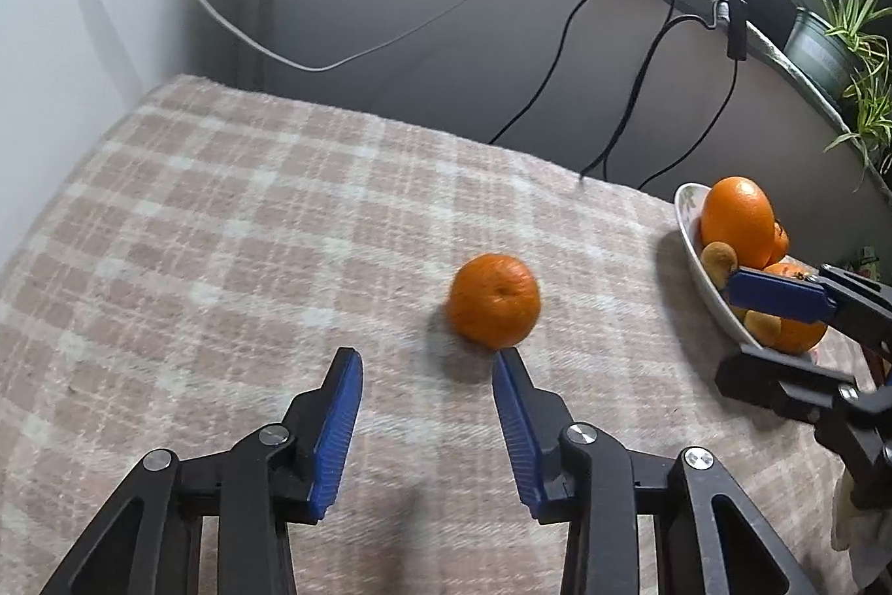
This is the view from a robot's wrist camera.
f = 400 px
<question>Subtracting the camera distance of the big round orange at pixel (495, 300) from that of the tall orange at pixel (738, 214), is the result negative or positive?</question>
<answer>Positive</answer>
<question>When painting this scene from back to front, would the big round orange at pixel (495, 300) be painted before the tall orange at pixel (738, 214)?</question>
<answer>No</answer>
